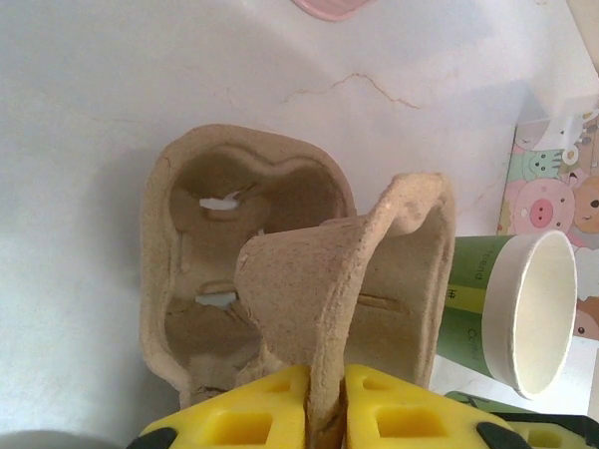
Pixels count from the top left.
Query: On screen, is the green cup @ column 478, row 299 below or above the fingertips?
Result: above
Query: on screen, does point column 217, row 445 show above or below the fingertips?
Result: below
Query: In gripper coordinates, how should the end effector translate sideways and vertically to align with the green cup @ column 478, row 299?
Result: right by 75 millimeters and down by 36 millimeters
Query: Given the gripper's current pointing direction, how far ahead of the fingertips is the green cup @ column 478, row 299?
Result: 89 millimeters
